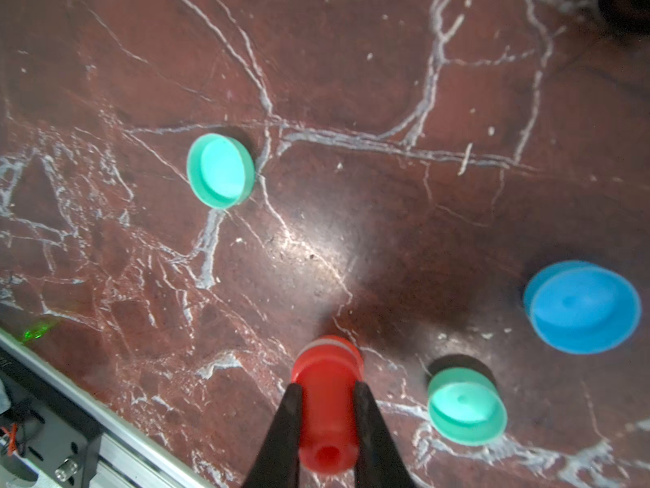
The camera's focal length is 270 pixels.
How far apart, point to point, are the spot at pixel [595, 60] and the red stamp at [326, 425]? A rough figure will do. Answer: approx. 12cm
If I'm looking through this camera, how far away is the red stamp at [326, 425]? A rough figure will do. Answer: approx. 8cm
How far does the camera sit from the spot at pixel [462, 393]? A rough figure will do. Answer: approx. 11cm
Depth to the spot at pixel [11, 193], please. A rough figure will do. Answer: approx. 16cm
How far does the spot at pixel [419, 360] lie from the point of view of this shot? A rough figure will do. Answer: approx. 11cm
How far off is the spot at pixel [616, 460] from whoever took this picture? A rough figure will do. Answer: approx. 10cm
